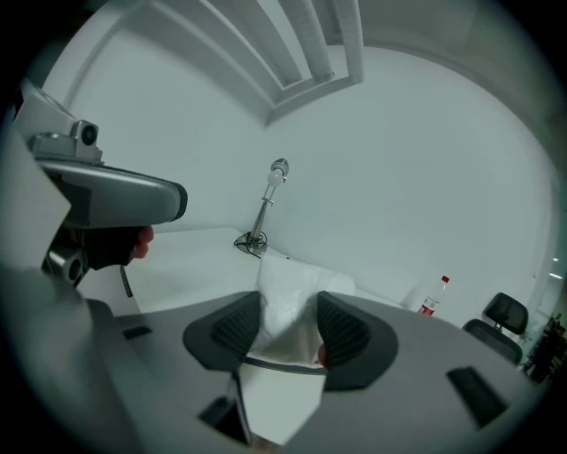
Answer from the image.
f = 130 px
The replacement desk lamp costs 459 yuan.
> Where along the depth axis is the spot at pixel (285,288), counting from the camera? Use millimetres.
The scene depth at the spot at pixel (285,288) is 113 millimeters.
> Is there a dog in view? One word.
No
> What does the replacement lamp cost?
The replacement desk lamp costs 459 yuan.
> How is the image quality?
Slightly soft, with fisheye distortion and dark corners.
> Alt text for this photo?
A fisheye view past black gripper fingers shows a soft white item and a pale table against a plain wall.
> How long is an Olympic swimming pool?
An Olympic swimming pool is 50 metres long.
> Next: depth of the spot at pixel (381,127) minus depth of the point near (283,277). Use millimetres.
Along the depth axis, the spot at pixel (381,127) lies beyond the point near (283,277) by 362 millimeters.
